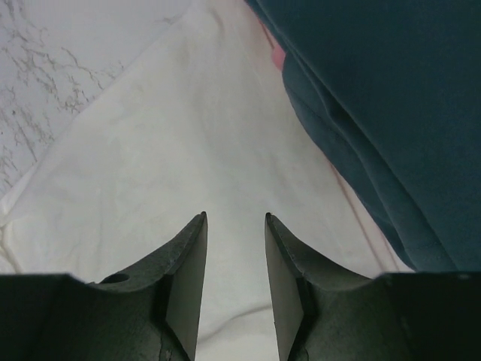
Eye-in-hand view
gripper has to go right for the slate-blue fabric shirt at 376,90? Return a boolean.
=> True
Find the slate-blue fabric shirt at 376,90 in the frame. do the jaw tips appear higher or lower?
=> Lower.
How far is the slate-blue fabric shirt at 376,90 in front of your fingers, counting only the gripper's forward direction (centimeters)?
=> 2cm.
